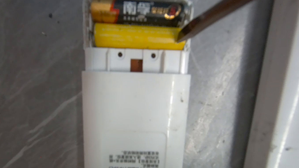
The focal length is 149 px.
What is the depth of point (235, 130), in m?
0.085
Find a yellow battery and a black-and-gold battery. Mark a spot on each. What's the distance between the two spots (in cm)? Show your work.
Yellow battery: at (136, 36), depth ≈ 6.9 cm
Black-and-gold battery: at (138, 11), depth ≈ 6.8 cm
Offset in the image plane ≈ 1.0 cm
Depth offset = 6.9 − 6.8 = 0.1 cm
Total distance = √(offset in the image plane² + depth offset²) = √(1.0² + 0.1²) = 1.0 cm
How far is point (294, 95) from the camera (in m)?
0.065
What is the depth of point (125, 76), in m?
0.068
